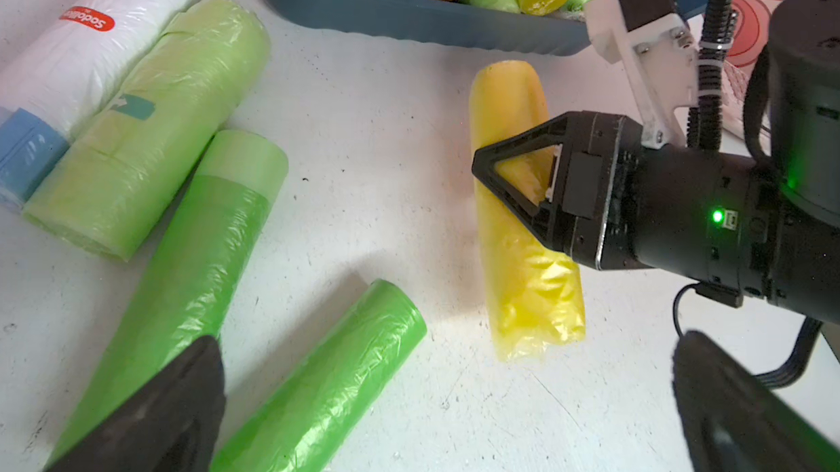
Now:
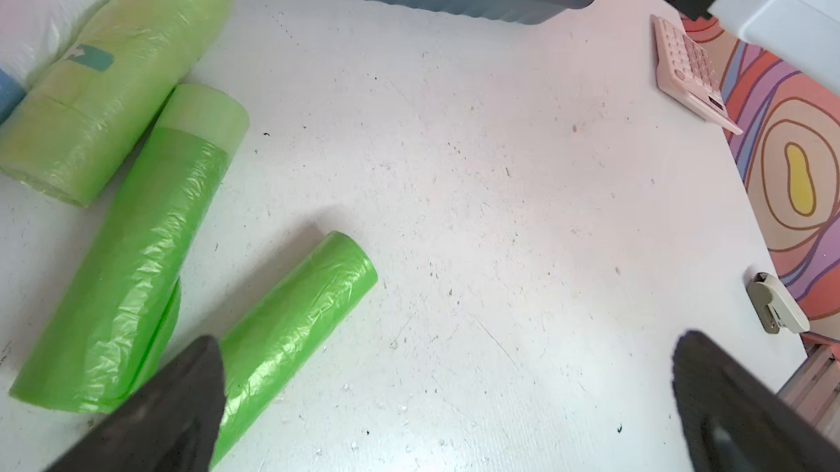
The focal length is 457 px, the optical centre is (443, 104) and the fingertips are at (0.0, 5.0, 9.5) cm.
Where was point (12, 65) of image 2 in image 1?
[57, 118]
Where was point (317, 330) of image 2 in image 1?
[366, 390]
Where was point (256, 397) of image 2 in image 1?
[303, 469]
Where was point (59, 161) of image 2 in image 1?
[100, 214]
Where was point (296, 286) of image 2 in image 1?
[342, 341]
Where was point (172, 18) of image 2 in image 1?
[212, 64]
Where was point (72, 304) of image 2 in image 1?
[111, 368]
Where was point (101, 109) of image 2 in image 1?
[142, 158]
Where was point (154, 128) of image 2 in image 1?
[194, 176]
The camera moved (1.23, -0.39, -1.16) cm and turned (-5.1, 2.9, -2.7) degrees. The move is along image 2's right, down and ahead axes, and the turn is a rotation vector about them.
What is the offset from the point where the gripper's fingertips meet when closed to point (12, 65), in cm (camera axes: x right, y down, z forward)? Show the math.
In image 1: (57, 118)
Lens distortion: small
Corrected for the turn = (57, 118) rotated by (5.1, -2.9, 2.7) degrees = (15, 57)
Parallax in y = 57 - 65 = -8 px, too small to triangulate
Depth ≈ 21.0 cm
Right of the camera = (x - centre x) · depth / focal length = (12 - 443) · 21.0 / 457 = -19.8 cm
Down from the camera = (y - centre y) · depth / focal length = (65 - 104) · 21.0 / 457 = -1.8 cm
From the fingertips = (right, down, depth) - fingertips = (-19.8, -1.8, 21.0) - (0.0, 5.0, 9.5) = (-19.8, -6.8, 11.5) cm
Between the fingers? no
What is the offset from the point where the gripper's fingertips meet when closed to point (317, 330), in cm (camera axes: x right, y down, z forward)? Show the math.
In image 1: (366, 390)
Lens distortion: small
Corrected for the turn = (366, 390) rotated by (5.1, -2.9, 2.7) degrees = (334, 335)
Parallax in x = 334 - 317 = 17 px
Pixels from centre = 334 - 443 = -109 px
Depth = (focal length · move right - pixels from centre · move ahead) / parallax = (457 · 1.23 - (-109) · (-1.16)) / 17 = (562.11 - 126.44) / 17 = 435.67 / 17 = 25.6 cm
Right of the camera ≈ -7.1 cm
Down from the camera ≈ 11.9 cm
From the fingertips = (right, down, depth) - fingertips = (-7.1, 11.9, 25.6) - (0.0, 5.0, 9.5) = (-7.1, 6.9, 16.1) cm
Between the fingers? no
